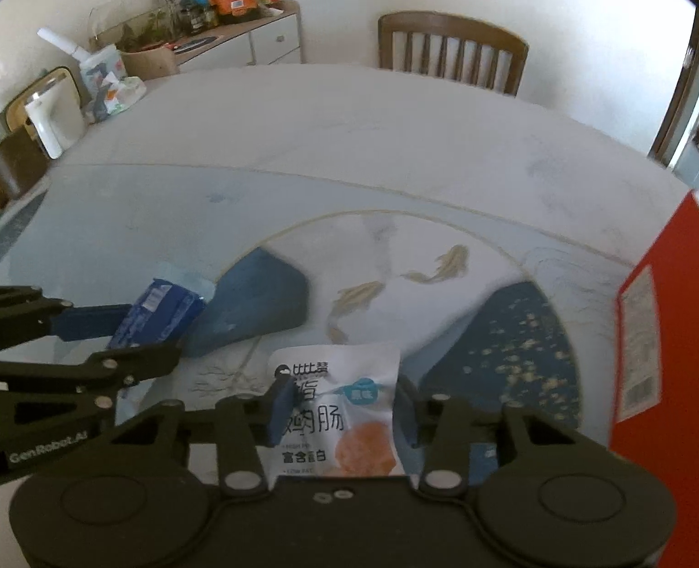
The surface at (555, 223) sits 0.248 m from the camera.
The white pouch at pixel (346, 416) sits 0.134 m from the camera.
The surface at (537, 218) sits 0.250 m from the camera.
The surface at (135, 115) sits 0.432 m from the camera.
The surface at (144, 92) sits 0.485 m from the camera.
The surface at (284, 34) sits 0.858 m from the camera.
